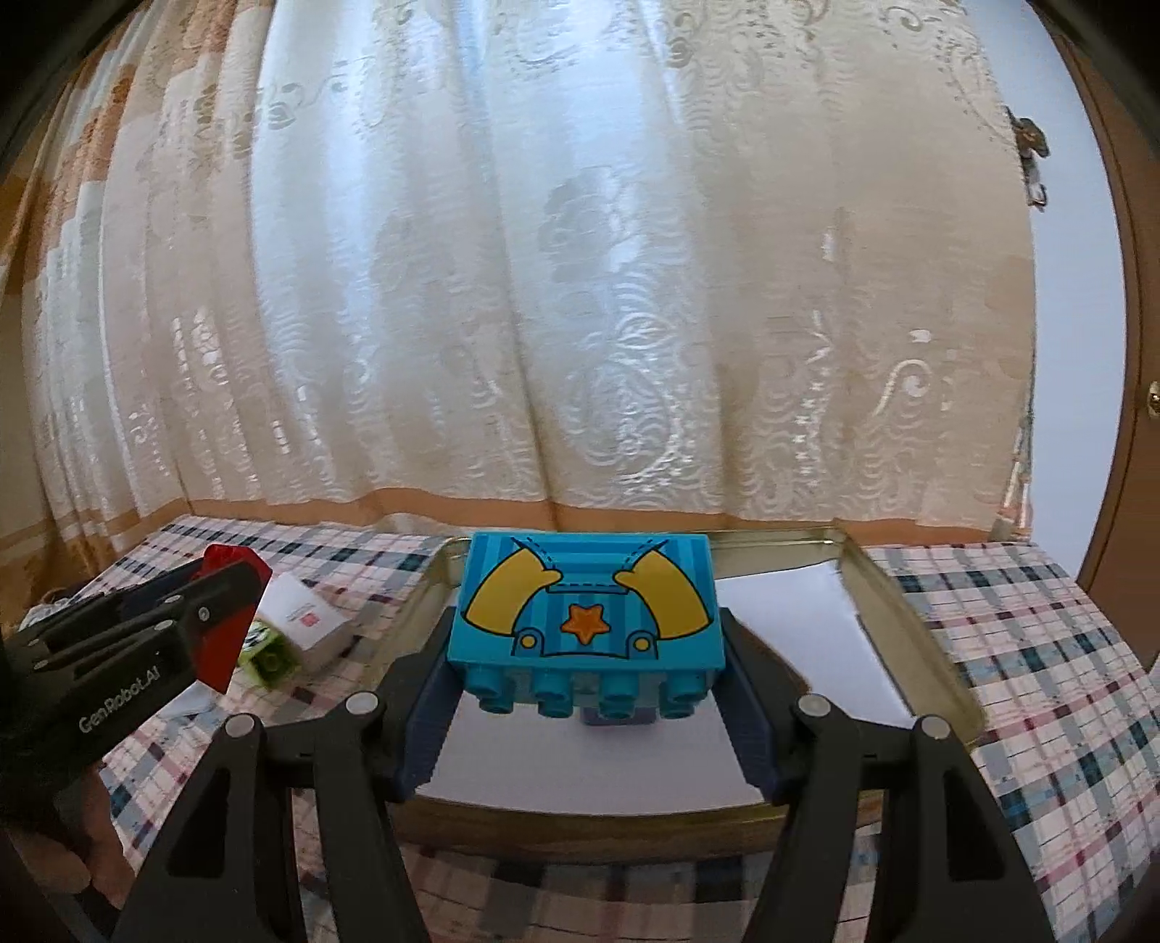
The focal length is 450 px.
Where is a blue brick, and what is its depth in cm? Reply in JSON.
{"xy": [586, 617], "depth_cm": 9.5}
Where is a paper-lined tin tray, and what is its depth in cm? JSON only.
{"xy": [913, 639], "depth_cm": 18.8}
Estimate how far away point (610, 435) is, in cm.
34.4
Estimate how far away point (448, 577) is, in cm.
29.8
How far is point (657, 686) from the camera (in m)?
0.090
